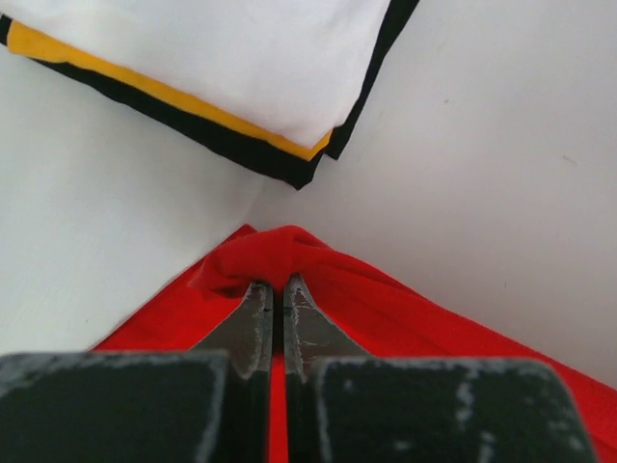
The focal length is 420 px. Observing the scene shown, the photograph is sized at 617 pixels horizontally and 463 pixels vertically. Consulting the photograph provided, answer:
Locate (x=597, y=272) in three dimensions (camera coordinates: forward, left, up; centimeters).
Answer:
(33.7, -22.7, -3.2)

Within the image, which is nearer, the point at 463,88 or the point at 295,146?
the point at 295,146

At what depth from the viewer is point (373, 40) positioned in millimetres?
252

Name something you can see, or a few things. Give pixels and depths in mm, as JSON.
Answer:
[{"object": "red t-shirt", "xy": [279, 253], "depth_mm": 141}]

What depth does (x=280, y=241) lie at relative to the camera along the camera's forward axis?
14.3cm

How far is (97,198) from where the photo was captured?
1.001 ft

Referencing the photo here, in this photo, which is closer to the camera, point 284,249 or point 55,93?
point 284,249

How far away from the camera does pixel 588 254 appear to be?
0.338m

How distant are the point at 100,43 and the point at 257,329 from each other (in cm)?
22.5

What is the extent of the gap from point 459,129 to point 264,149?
0.528ft

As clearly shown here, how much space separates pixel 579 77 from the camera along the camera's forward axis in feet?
1.169

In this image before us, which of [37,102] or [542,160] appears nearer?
[37,102]

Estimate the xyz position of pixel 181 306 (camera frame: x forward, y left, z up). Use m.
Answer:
(0.300, 0.094, -0.055)

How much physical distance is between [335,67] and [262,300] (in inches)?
6.75

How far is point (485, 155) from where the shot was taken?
0.340m

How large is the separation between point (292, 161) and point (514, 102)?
0.196 meters

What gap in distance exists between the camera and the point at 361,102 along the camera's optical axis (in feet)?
1.060

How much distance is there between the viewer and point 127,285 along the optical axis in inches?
11.81
